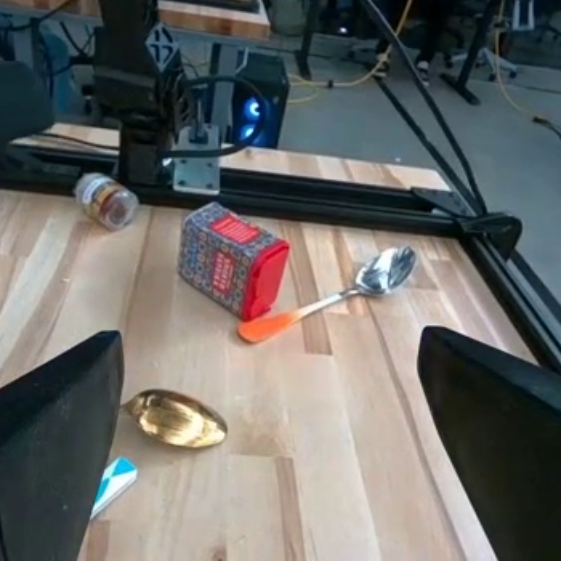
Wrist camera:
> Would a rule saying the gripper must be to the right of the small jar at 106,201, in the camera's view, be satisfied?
yes
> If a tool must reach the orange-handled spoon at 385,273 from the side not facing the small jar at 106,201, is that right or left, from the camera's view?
right
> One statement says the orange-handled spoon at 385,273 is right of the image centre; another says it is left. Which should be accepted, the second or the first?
the first
